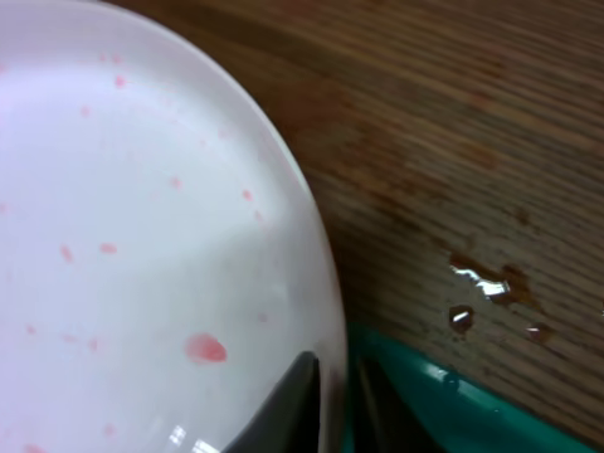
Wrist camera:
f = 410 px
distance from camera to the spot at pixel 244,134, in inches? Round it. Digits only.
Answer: 5
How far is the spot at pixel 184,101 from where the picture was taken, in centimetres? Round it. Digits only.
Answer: 13
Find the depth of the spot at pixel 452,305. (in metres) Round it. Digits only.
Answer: 0.12
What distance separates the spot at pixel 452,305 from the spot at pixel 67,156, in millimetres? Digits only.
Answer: 133
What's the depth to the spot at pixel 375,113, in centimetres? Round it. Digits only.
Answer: 14
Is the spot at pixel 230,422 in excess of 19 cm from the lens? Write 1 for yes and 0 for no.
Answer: 0
